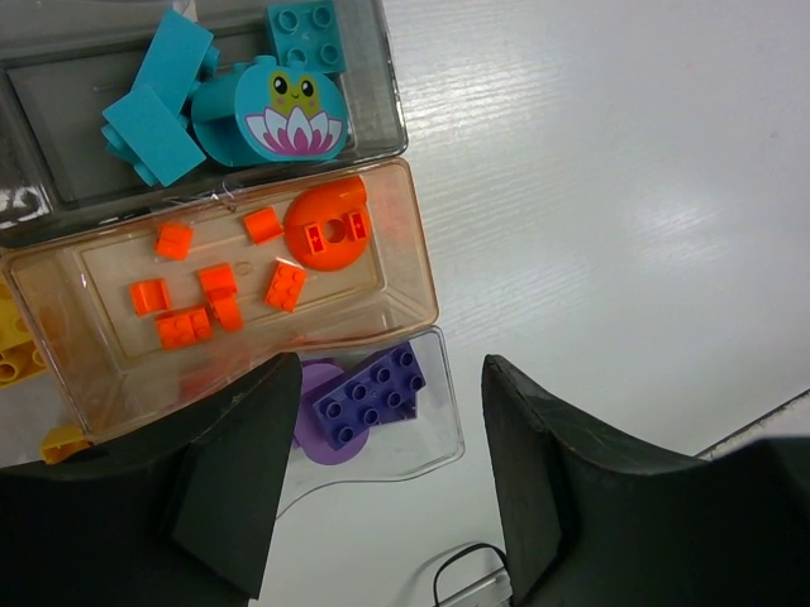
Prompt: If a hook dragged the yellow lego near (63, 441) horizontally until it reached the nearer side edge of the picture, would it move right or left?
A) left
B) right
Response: A)

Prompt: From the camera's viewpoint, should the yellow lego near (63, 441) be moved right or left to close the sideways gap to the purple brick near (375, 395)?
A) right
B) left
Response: A)

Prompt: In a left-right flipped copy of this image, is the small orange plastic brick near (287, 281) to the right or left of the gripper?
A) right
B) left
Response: A)

